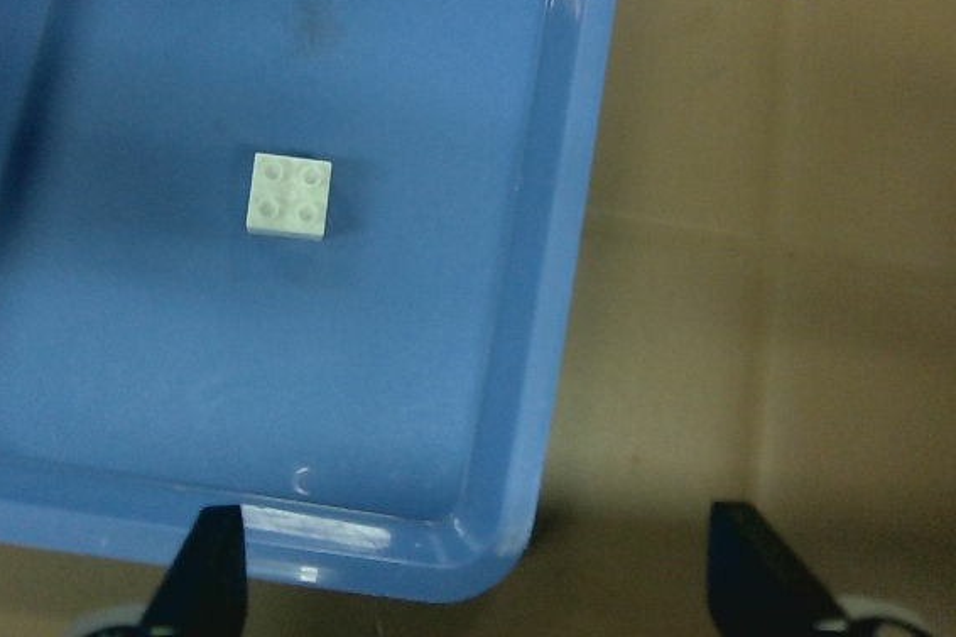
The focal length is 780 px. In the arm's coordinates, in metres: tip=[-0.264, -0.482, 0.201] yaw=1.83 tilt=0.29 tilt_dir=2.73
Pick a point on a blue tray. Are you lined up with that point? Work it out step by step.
Blue tray: pixel (379, 2)
Where the gripper would land: (374, 410)
Error right in the image: about 0.005 m
Error up in the image: about 0.191 m
Image right, in the arm's axes = (cos(yaw), sin(yaw)) = (cos(1.83), sin(1.83)) = (-0.256, 0.967)
Image up, in the arm's axes = (-sin(yaw), cos(yaw)) = (-0.967, -0.256)
Move = error right * image right + error up * image up = 0.005 * (-0.256, 0.967) + 0.191 * (-0.967, -0.256) = (-0.186, -0.044) m
Goal = tip + move = (-0.264, -0.482) + (-0.186, -0.044) = (-0.450, -0.526) m
Length of the move = sqrt((-0.186)^2 + (-0.044)^2) = 0.191 m
Lined up (within 0.02 m)? 0.191 >= 0.02, so no
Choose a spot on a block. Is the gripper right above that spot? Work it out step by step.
Block: pixel (289, 188)
Where the gripper would land: (374, 410)
Error right in the image: about -0.037 m
Error up in the image: about 0.098 m
Image right, in the arm's axes = (cos(yaw), sin(yaw)) = (cos(1.83), sin(1.83)) = (-0.256, 0.967)
Image up, in the arm's axes = (-sin(yaw), cos(yaw)) = (-0.967, -0.256)
Move = error right * image right + error up * image up = -0.037 * (-0.256, 0.967) + 0.098 * (-0.967, -0.256) = (-0.085, -0.061) m
Goal = tip + move = (-0.264, -0.482) + (-0.085, -0.061) = (-0.349, -0.543) m
Length of the move = sqrt((-0.085)^2 + (-0.061)^2) = 0.105 m
Lined up (within 0.02 m)? 0.105 >= 0.02, so no
